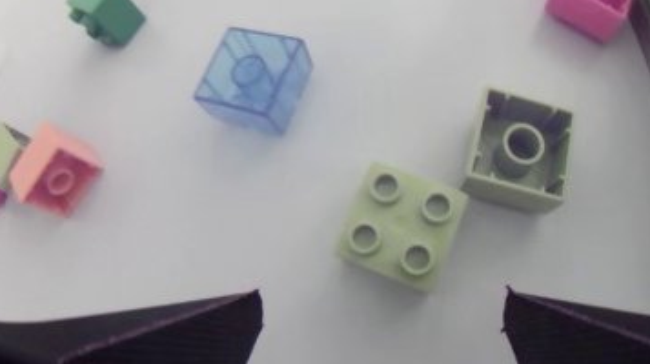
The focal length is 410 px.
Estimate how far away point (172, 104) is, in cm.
15.8
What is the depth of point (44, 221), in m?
0.150
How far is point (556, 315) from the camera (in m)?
0.077
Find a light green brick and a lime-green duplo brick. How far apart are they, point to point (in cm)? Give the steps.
Light green brick: at (517, 153), depth ~ 13.2 cm
Lime-green duplo brick: at (401, 228), depth ~ 11.9 cm
Difference in the image plane ~ 4.6 cm
Depth difference = 13.2 - 11.9 = 1.3 cm
Distance = sqrt(difference in the image plane**2 + depth difference**2) = sqrt(4.6**2 + 1.3**2) = 4.8 cm
